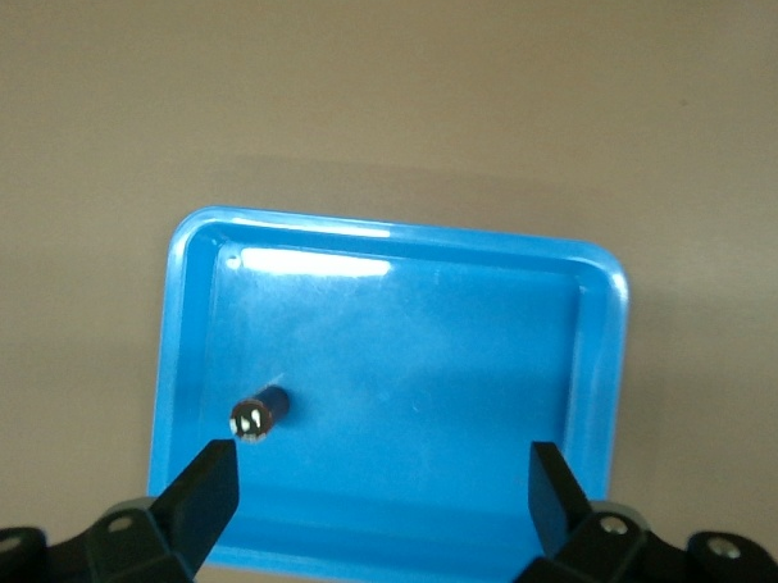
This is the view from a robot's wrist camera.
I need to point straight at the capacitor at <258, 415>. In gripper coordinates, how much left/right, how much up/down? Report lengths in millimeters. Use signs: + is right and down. -98, 47
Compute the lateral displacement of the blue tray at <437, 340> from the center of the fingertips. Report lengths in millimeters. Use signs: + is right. 28
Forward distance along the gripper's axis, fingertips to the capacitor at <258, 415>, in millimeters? 176
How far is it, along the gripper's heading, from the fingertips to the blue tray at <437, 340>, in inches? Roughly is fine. 9
